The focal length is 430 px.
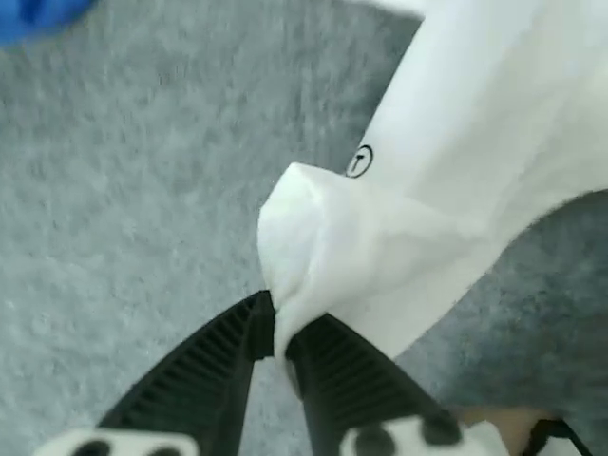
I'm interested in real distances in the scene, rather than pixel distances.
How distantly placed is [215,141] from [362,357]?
0.116 m

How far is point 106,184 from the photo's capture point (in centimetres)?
19.2

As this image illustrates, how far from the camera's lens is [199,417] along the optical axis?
8.2 centimetres

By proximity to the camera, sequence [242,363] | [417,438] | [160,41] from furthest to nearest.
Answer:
[160,41] → [242,363] → [417,438]

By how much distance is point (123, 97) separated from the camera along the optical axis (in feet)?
0.594

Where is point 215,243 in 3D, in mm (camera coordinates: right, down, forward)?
(-36, 9, 193)

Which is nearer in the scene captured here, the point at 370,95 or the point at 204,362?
the point at 204,362

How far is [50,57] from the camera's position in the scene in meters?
0.179

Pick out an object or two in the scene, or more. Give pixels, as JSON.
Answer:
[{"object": "white shirt", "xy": [427, 189]}]

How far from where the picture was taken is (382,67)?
0.564 ft

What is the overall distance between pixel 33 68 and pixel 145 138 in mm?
54

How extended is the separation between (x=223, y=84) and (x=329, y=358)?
0.122 meters

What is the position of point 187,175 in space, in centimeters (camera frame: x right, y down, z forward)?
(-4.7, -2.1, 18.7)

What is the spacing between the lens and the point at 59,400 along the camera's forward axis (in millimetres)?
218

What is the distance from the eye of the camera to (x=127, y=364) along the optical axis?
0.689ft

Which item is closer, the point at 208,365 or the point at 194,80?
the point at 208,365

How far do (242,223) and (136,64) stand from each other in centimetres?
7.8

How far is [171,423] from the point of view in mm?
80
